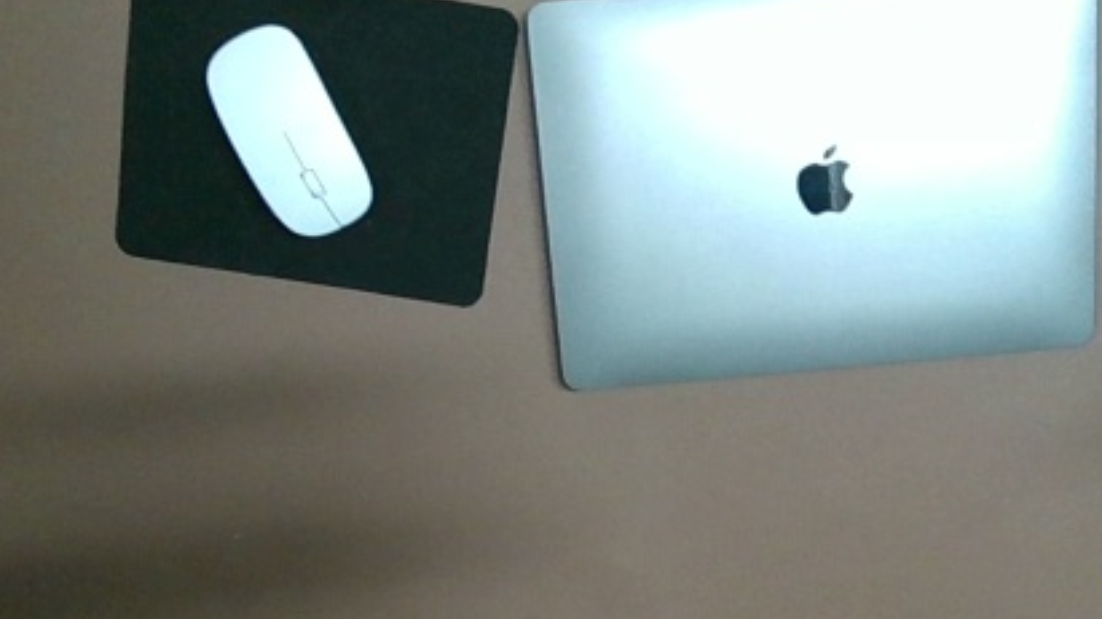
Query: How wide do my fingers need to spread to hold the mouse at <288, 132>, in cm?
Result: Maybe 5.6 cm.
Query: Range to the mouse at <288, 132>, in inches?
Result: Its depth is about 21.4 in.
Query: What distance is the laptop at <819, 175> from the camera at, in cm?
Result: Around 56.4 cm.
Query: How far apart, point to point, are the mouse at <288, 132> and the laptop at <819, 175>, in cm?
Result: It comes to 28.4 cm.
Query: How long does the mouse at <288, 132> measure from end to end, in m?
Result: 0.112 m end to end.
